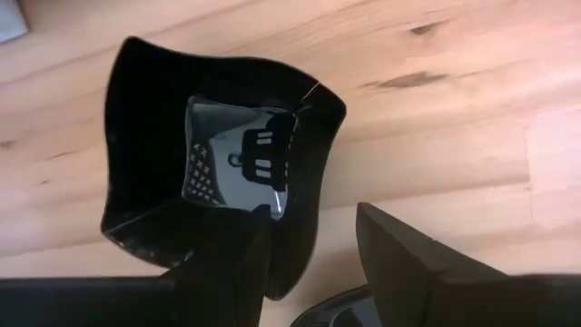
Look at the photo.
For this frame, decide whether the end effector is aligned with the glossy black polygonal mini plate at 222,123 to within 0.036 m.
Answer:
no
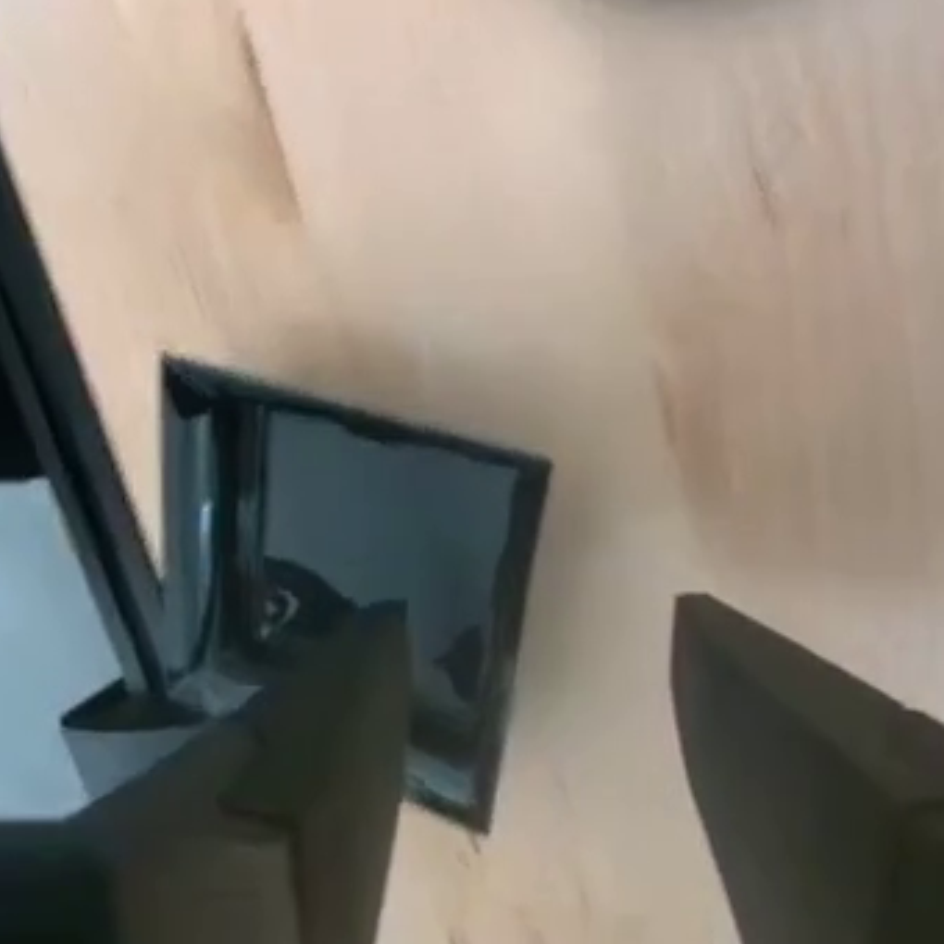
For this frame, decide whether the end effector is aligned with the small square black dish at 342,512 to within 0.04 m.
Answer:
yes
